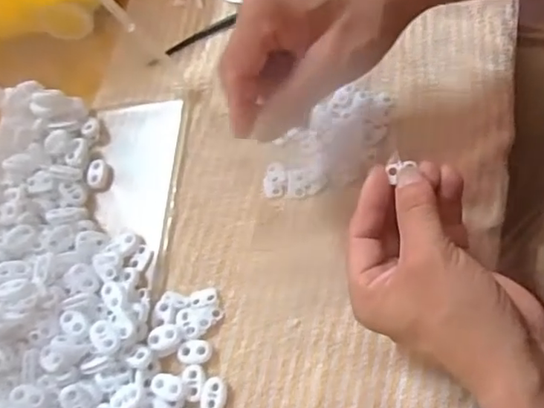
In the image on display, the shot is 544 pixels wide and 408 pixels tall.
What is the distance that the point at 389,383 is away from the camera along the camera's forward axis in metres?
0.337

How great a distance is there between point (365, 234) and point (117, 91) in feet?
0.811

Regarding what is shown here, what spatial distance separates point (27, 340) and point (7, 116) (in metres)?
0.170

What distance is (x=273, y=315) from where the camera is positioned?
1.217 feet

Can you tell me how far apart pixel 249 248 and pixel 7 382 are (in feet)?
0.548

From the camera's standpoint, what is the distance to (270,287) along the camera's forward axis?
0.378 m

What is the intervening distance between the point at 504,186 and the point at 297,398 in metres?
0.195

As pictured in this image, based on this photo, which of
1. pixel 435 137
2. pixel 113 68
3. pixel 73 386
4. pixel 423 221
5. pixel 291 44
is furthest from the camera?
pixel 113 68

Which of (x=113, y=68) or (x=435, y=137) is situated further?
(x=113, y=68)

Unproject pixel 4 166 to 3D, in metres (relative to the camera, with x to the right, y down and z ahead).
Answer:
(-0.189, -0.026, 0.422)

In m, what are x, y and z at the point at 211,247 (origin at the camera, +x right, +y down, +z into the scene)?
(-0.042, 0.031, 0.399)

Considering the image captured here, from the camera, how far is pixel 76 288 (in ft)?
1.245

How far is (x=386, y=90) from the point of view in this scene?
41.1 centimetres

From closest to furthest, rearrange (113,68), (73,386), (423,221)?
(423,221) < (73,386) < (113,68)

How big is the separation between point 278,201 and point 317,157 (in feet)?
0.138

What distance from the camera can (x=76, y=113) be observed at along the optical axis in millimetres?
447

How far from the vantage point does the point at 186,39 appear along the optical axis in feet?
1.528

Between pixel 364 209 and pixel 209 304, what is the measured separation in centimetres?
13.1

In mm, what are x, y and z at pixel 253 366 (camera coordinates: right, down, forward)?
(-11, 104, 363)

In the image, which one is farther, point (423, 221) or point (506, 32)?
point (506, 32)

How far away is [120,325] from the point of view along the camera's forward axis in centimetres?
36.6

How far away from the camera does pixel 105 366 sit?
1.200 feet

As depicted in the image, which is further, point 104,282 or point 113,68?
point 113,68
